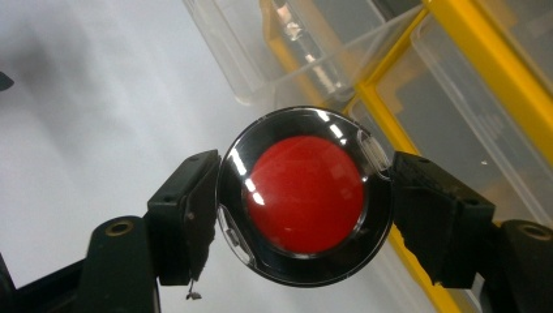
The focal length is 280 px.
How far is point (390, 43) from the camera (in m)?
0.157
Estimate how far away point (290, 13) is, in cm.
24.1
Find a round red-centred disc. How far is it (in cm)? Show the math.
Position in the image: (304, 183)
Opposite edges: (264, 153), (348, 237)
Apparent size = √((348 - 264)² + (237 - 153)²) = 119 px
Physical size ≈ 3.4 cm
Distance = focal length · physical size / apparent size = 280 · 3.4 / 119 = 8.0 cm
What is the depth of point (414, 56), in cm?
15.7
